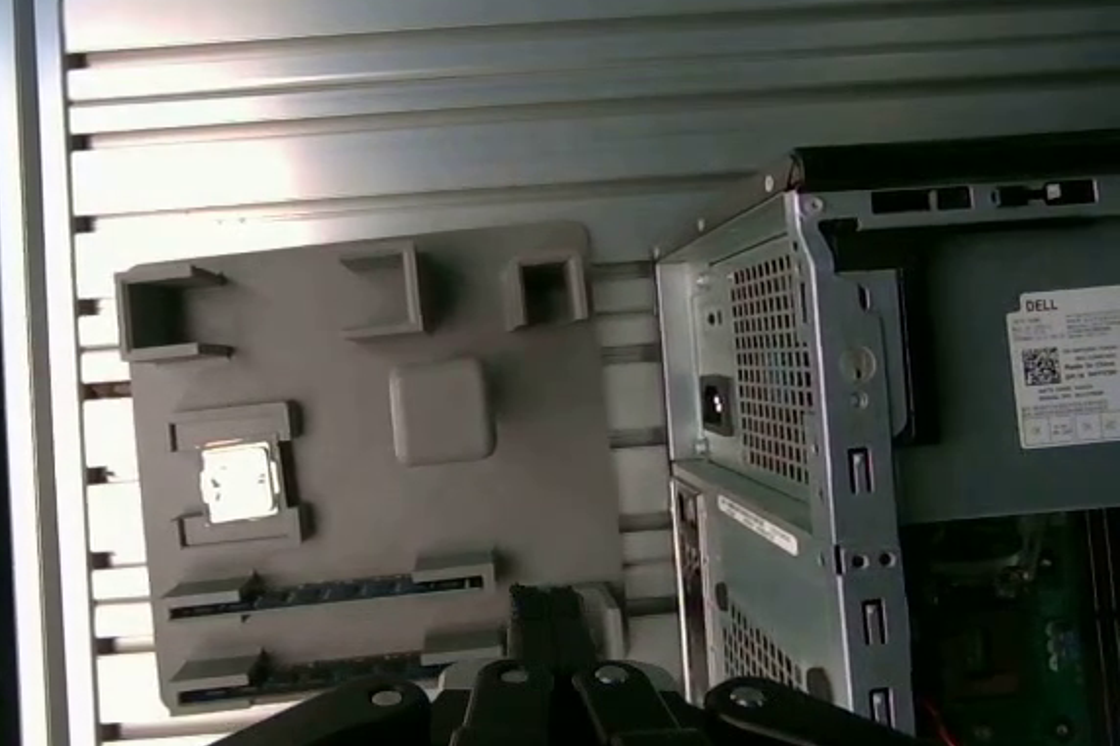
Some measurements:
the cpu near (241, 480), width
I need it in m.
0.036

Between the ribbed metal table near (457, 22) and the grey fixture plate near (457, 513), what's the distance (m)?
0.234

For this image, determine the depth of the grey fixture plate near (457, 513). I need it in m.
0.358

